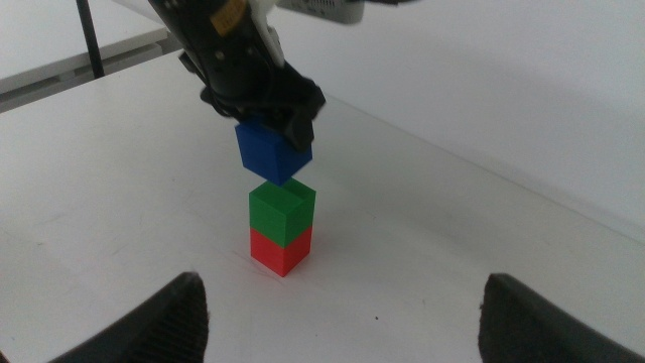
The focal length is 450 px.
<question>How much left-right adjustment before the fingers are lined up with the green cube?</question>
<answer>4.9cm left</answer>
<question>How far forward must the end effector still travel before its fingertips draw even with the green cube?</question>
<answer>~32.7cm</answer>
